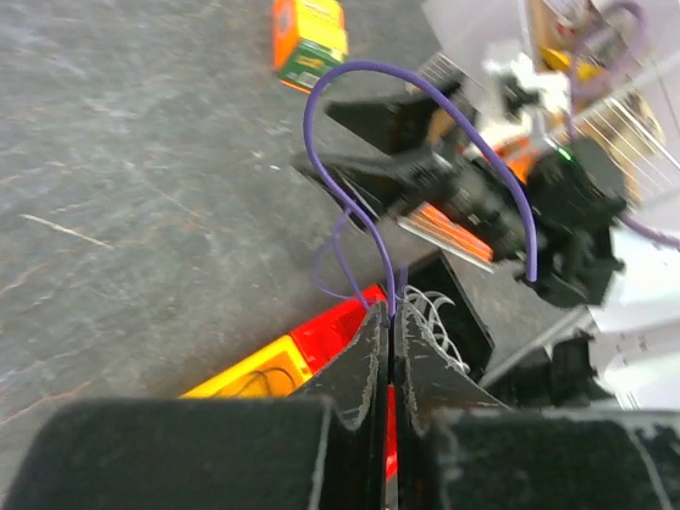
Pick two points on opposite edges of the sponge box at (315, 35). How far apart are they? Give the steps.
Actual span: about 9.8 cm
Edge pixels: (274, 37), (346, 35)
Apparent span = sqrt((346 - 274)^2 + (37 - 35)^2) = 72 px
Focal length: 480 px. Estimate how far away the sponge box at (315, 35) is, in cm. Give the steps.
Distance = focal length * actual span / apparent span = 480 * 9.8 / 72 = 65.3 cm
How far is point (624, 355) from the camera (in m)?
0.558
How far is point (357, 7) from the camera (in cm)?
82.4
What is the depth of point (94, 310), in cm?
40.0
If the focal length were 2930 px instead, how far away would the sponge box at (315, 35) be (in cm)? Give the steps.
Distance = focal length * actual span / apparent span = 2930 * 9.8 / 72 = 398.8 cm
